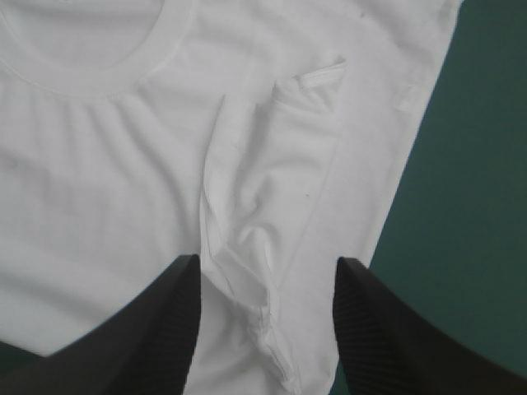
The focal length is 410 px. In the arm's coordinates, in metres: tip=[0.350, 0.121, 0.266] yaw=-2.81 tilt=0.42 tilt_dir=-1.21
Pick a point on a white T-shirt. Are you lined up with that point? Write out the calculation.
White T-shirt: at (173, 127)
Going straight down, the gripper lands at: (266, 235)
Gap right in the picture ~ -0.067 m
Gap up in the picture ~ 0.076 m
Picture right, in the arm's axes = (cos(yaw), sin(yaw)) = (cos(-2.81), sin(-2.81)) = (-0.946, -0.326)
Picture up, in the arm's axes = (-sin(yaw), cos(yaw)) = (0.326, -0.946)
Move = gap right * picture right + gap up * picture up = -0.067 * (-0.946, -0.326) + 0.076 * (0.326, -0.946) = (0.088, -0.050) m
New position = tip + move = (0.350, 0.121) + (0.088, -0.050) = (0.438, 0.071) m
Length of the move = sqrt(0.088**2 + (-0.050)**2) = 0.101 m
Lined up (within 0.02 m)? 0.101 >= 0.02, so no
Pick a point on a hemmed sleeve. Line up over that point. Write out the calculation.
Hemmed sleeve: at (269, 154)
Going straight down, the gripper lands at: (266, 235)
Gap right in the picture ~ 0.001 m
Gap up in the picture ~ 0.060 m
Picture right, in the arm's axes = (cos(yaw), sin(yaw)) = (cos(-2.81), sin(-2.81)) = (-0.946, -0.326)
Picture up, in the arm's axes = (-sin(yaw), cos(yaw)) = (0.326, -0.946)
Move = gap right * picture right + gap up * picture up = 0.001 * (-0.946, -0.326) + 0.060 * (0.326, -0.946) = (0.019, -0.057) m
New position = tip + move = (0.350, 0.121) + (0.019, -0.057) = (0.369, 0.064) m
Length of the move = sqrt(0.019**2 + (-0.057)**2) = 0.060 m
Lined up to begin with (within 0.02 m)? 0.060 >= 0.02, so no
